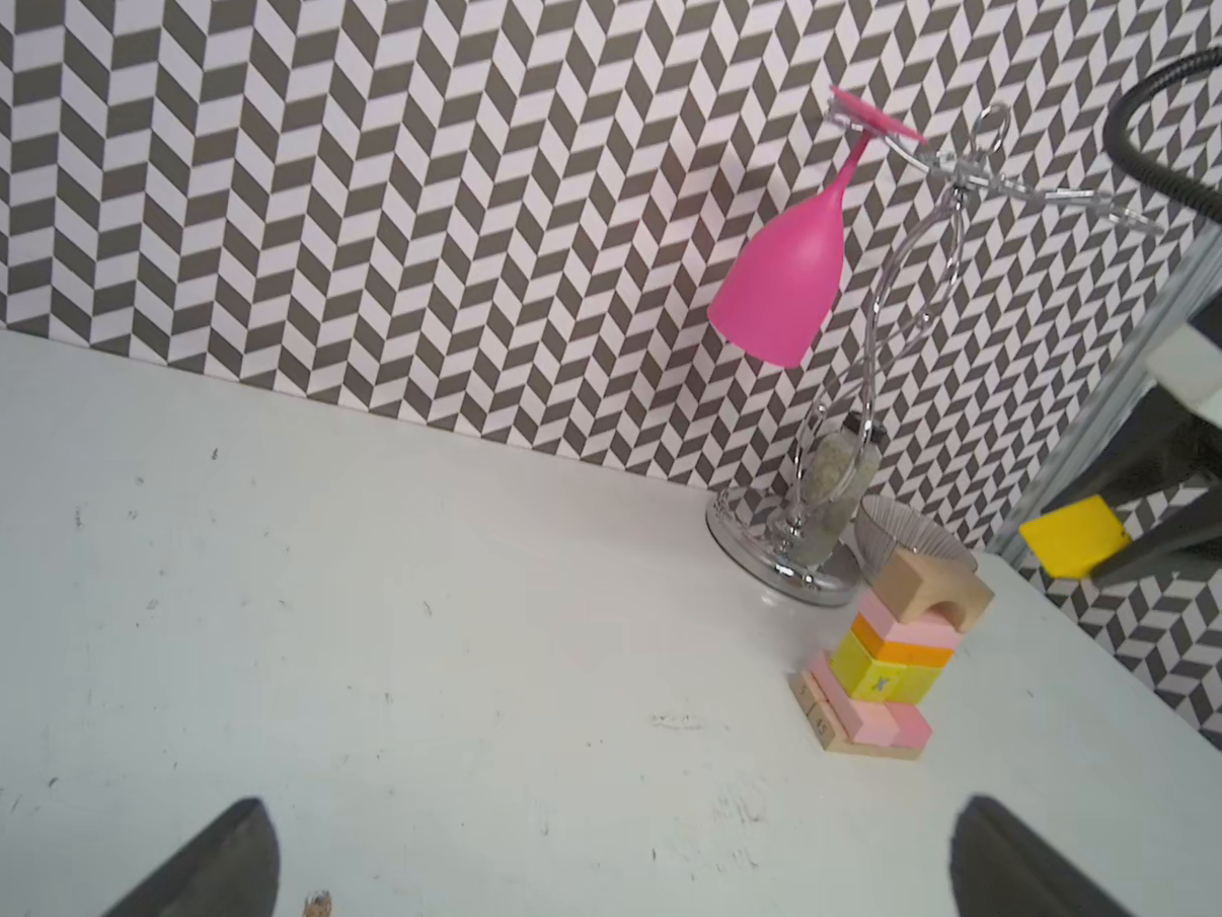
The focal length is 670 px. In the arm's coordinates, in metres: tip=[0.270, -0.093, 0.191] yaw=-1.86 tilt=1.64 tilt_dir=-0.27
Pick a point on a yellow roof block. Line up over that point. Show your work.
Yellow roof block: at (1074, 540)
Spot straight below the gripper: below the image
Gap right in the image ≈ 0.254 m
Gap up in the image ≈ 0.229 m
Image right, in the arm's axes = (cos(yaw), sin(yaw)) = (cos(-1.86), sin(-1.86)) = (-0.285, -0.958)
Image up, in the arm's axes = (-sin(yaw), cos(yaw)) = (0.958, -0.285)
Move = gap right · image right + gap up · image up = 0.254 · (-0.285, -0.958) + 0.229 · (0.958, -0.285) = (0.147, -0.309) m
Goal = tip + move = (0.270, -0.093) + (0.147, -0.309) = (0.417, -0.402) m
Distance to move = √(0.147² + (-0.309)²) = 0.342 m
Already lined up (within 0.02 m)? 0.342 ≥ 0.02, so no
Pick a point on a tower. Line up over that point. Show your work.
Tower: at (882, 674)
Spot straight below the gripper: below the image
Gap right in the image ≈ 0.235 m
Gap up in the image ≈ 0.270 m
Image right, in the arm's axes = (cos(yaw), sin(yaw)) = (cos(-1.86), sin(-1.86)) = (-0.285, -0.958)
Image up, in the arm's axes = (-sin(yaw), cos(yaw)) = (0.958, -0.285)
Move = gap right · image right + gap up · image up = 0.235 · (-0.285, -0.958) + 0.270 · (0.958, -0.285) = (0.192, -0.302) m
Goal = tip + move = (0.270, -0.093) + (0.192, -0.302) = (0.462, -0.395) m
Distance to move = √(0.192² + (-0.302)²) = 0.358 m
Already lined up (within 0.02 m)? 0.358 ≥ 0.02, so no
